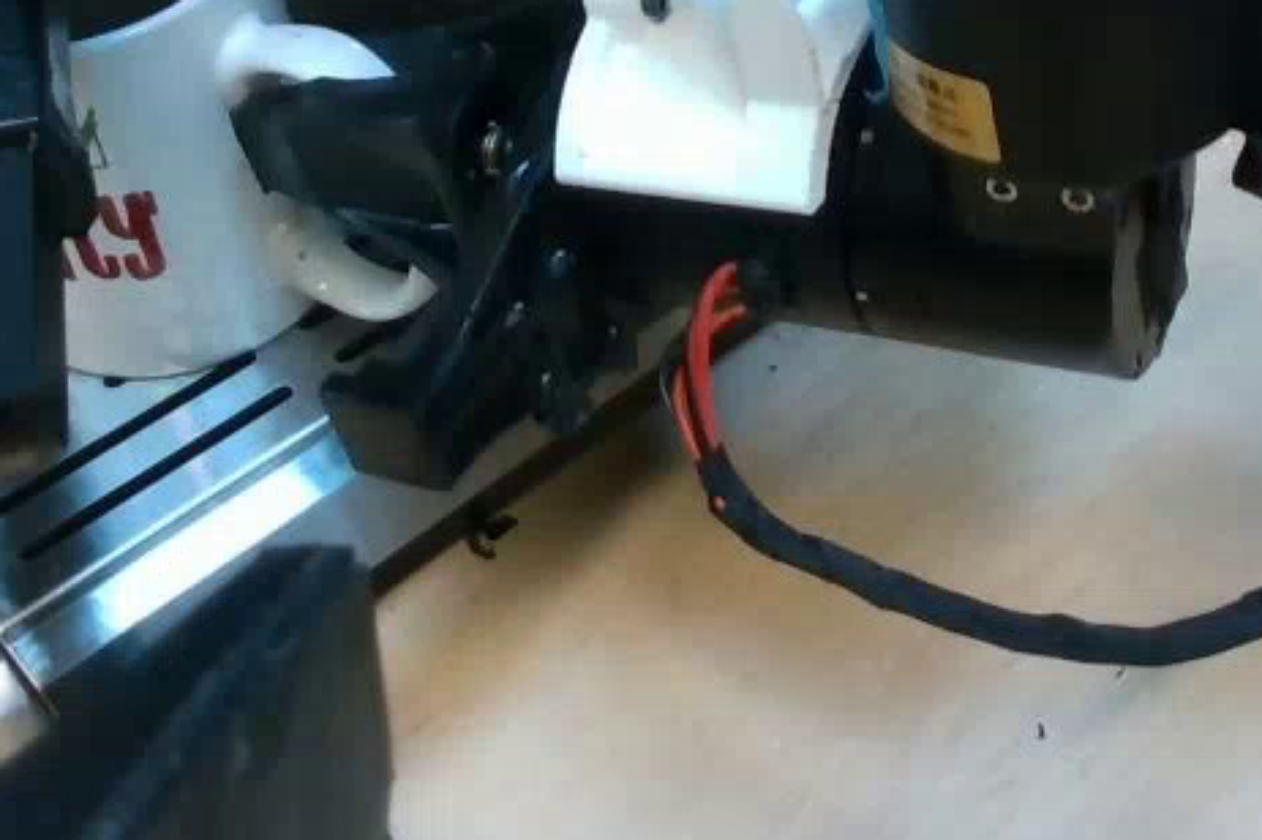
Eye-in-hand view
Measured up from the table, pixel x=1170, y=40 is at 8.3 in.
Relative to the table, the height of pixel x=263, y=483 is 2.2 in.
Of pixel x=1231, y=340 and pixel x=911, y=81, pixel x=911, y=81 is higher.
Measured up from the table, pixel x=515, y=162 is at 6.0 in.
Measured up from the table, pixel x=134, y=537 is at 2.2 in.
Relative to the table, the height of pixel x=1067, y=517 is 0.0 in.
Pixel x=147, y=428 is 2.2 in above the table.
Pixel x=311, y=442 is 2.2 in above the table.
